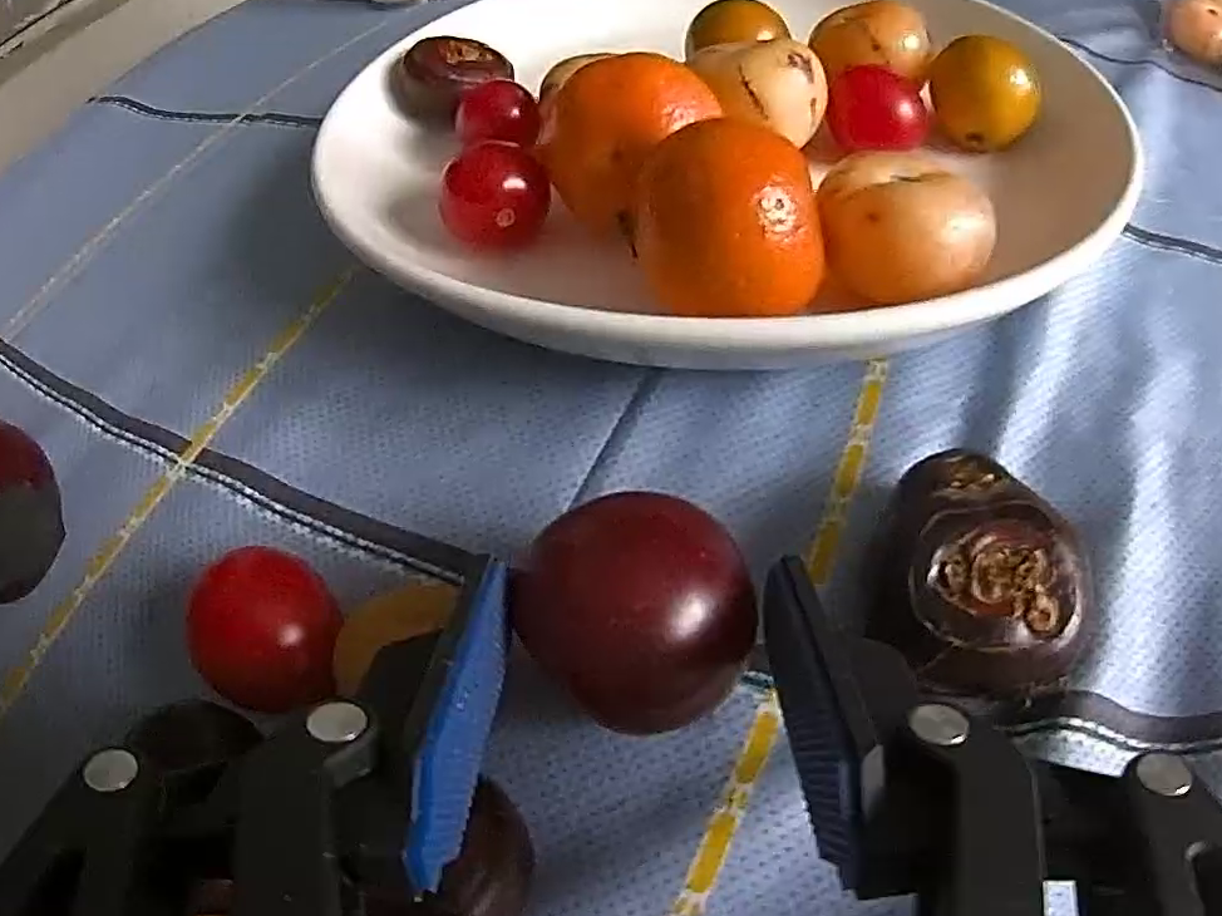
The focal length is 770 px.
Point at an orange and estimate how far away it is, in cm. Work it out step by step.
Pixel: (727, 227)
Edge pixels: (636, 217), (818, 217)
Span in pixels = 818 − 636 = 182 px
Actual span ≈ 3.7 cm
Distance = focal length × actual span ÷ span in pixels = 770 × 3.7 ÷ 182 = 15.7 cm
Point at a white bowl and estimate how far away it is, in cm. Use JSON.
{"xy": [1062, 187], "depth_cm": 19.3}
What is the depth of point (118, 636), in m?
0.144
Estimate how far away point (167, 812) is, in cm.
6.2
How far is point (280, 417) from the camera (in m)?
0.188
